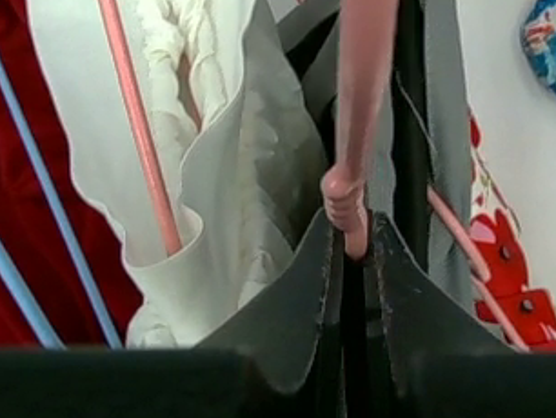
The distance between the camera and pixel x=442, y=408 comes out to 3.4 centimetres.
The distance between the camera and pixel x=547, y=242 comes out to 55.6 centimetres.
The distance between the camera and pixel x=478, y=151 comes out to 58.1 centimetres.
The 3D distance between pixel x=547, y=242 and pixel x=442, y=408 comes to 56.3 centimetres.
The Euclidean distance from pixel x=478, y=151 to pixel x=122, y=355 measures 57.5 centimetres.
Weighing pixel x=122, y=355 against pixel x=509, y=166 for camera distance, the nearer is pixel x=122, y=355.
Pixel x=522, y=331 appears at a camera distance of 51.3 centimetres.
The segment joining pixel x=193, y=364 and pixel x=509, y=166 has a length of 57.8 centimetres.
